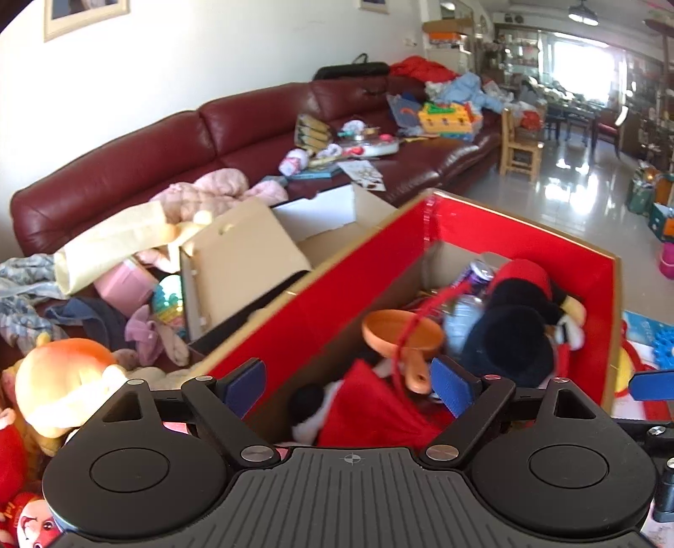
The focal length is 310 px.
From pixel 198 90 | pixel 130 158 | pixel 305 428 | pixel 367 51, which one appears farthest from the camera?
pixel 367 51

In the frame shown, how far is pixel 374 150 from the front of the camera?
147.0cm

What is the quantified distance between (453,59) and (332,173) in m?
2.331

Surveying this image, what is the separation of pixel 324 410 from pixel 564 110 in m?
5.074

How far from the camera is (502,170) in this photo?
7.951 ft

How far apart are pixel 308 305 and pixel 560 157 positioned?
406.1 cm

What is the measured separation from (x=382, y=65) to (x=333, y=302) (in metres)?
2.443

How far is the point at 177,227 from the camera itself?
671mm

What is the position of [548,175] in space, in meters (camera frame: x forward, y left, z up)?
(2.490, -1.942, 1.083)

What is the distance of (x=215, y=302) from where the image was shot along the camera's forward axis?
21.63 inches

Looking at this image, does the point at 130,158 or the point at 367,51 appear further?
the point at 367,51

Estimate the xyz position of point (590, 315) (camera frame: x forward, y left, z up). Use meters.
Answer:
(0.266, -0.261, -0.031)

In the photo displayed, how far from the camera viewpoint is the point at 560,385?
0.262 feet

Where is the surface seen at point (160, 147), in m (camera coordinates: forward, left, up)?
(1.000, 0.751, 0.552)

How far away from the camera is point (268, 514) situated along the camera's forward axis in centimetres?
4.2

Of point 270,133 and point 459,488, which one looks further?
point 270,133

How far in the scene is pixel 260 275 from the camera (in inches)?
21.63

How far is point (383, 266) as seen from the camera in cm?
35.4

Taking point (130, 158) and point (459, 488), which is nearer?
point (459, 488)

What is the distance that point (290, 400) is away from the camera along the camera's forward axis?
294 mm

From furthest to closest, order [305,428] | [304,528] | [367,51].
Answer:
[367,51], [305,428], [304,528]

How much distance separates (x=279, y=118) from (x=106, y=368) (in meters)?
1.437

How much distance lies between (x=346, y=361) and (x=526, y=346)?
0.631ft
